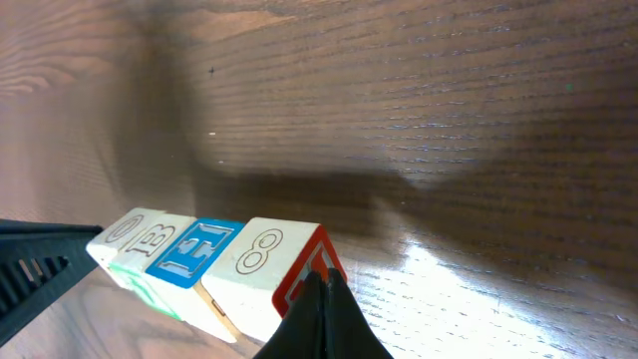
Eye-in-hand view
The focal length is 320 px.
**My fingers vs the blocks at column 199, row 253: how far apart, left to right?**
Left: 4.1 centimeters.

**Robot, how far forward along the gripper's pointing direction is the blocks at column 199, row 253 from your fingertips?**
2.0 centimeters.

